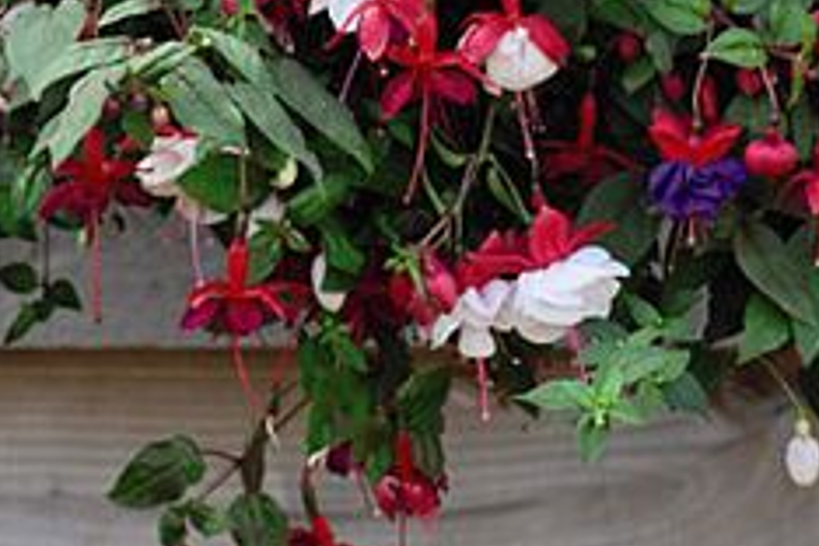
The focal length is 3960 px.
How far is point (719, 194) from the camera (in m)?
1.50
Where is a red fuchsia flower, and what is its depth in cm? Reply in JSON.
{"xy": [239, 299], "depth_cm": 151.2}
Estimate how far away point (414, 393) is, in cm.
155.5
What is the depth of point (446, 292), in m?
1.50
